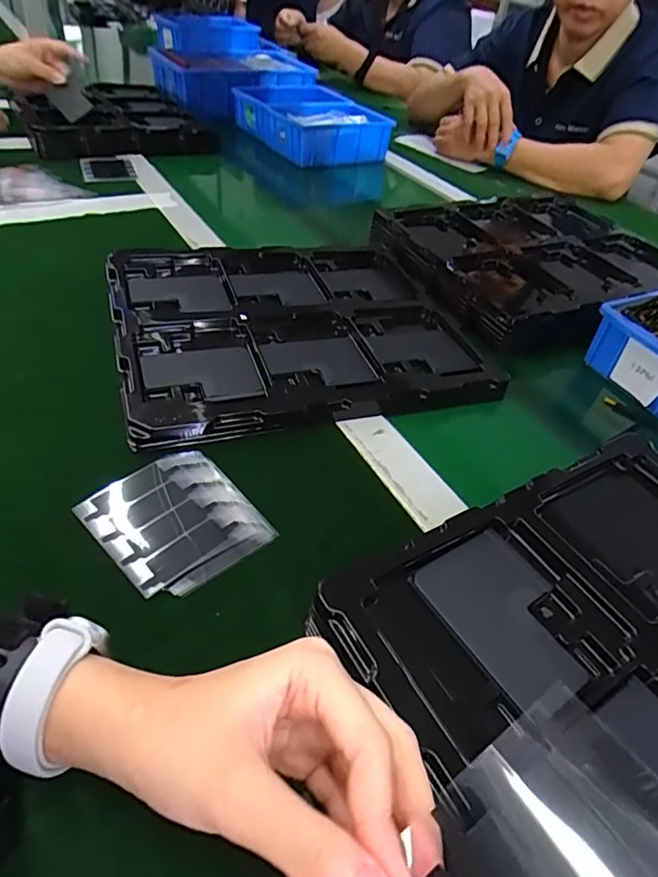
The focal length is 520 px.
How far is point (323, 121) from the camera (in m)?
1.005
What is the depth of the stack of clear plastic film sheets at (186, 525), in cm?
33.8
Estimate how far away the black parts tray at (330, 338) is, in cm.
50.6
